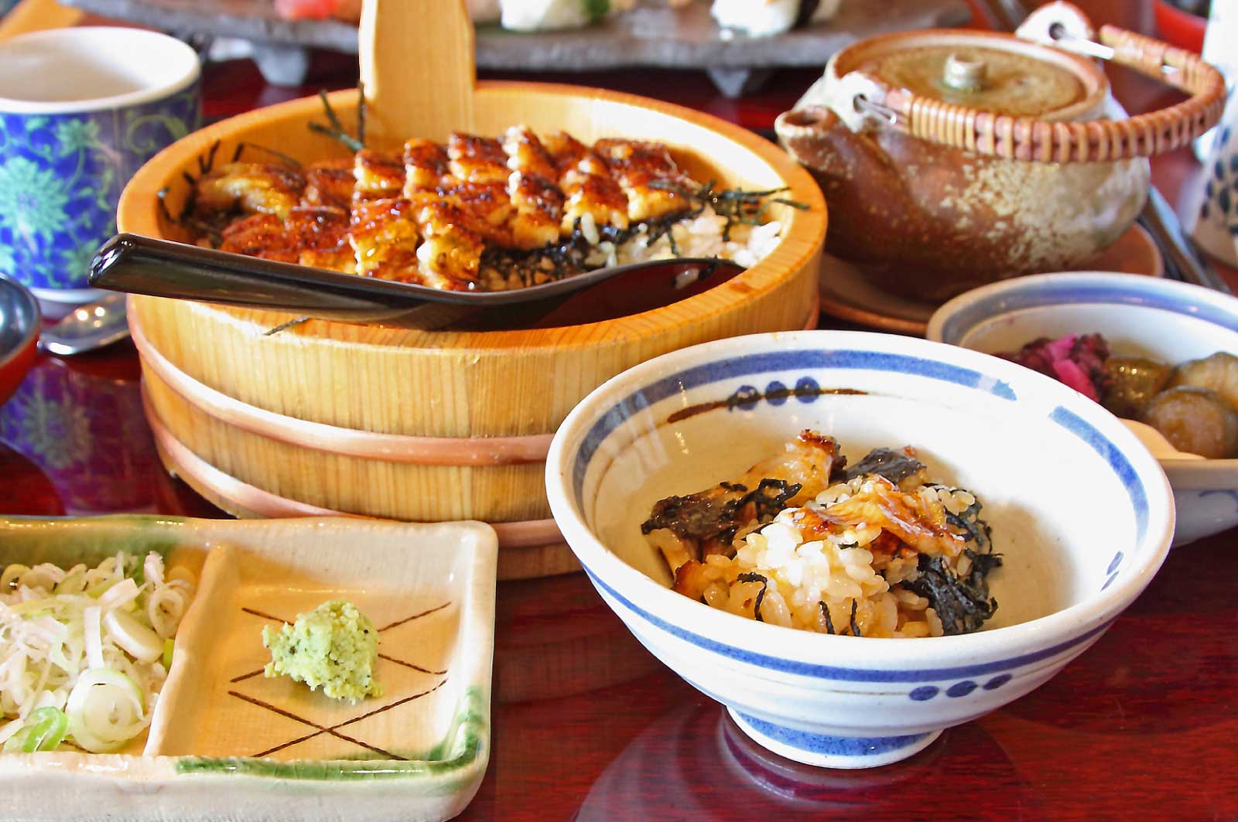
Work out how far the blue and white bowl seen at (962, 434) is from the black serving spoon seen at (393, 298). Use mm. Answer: 140 millimeters.
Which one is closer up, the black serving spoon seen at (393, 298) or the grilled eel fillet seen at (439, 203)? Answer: The black serving spoon.
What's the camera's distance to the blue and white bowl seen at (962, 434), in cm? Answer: 41.5 centimeters.
